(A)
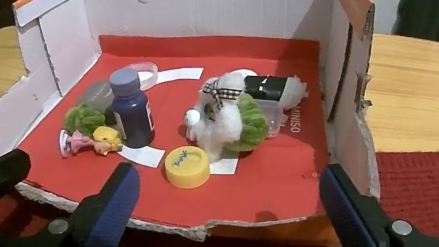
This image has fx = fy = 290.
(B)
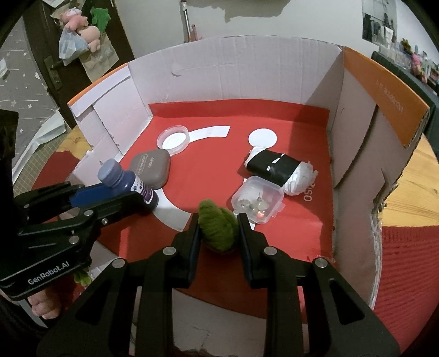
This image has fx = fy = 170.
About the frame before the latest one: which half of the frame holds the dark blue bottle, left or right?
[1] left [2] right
1
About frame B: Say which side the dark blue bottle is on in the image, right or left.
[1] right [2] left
2
